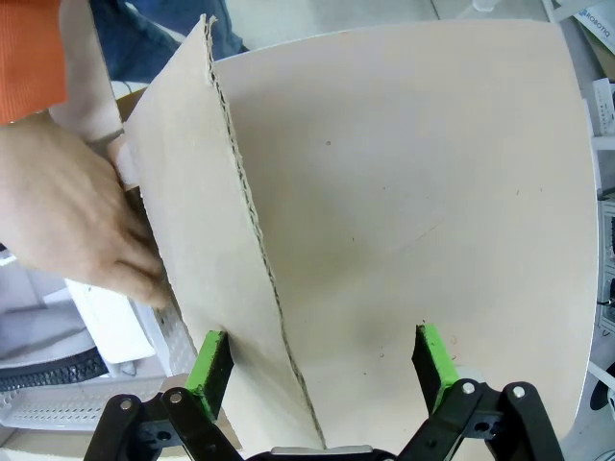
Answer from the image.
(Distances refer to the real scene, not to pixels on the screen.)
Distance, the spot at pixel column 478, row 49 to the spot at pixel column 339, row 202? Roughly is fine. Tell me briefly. Looks like 204 mm.
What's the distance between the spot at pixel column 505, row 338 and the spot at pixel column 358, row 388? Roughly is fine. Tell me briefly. About 171 mm, straight-line.
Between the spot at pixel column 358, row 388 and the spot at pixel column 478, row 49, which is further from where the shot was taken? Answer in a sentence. The spot at pixel column 358, row 388 is the farther one.
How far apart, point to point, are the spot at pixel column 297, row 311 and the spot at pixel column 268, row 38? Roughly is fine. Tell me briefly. Straight line: 1048 mm.
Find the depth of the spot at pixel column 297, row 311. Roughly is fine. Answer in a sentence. The spot at pixel column 297, row 311 sits about 312 mm away.
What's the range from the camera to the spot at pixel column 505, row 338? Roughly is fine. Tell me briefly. Its depth is about 329 mm.
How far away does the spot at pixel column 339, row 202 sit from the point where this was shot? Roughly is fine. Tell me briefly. 294 mm or so.
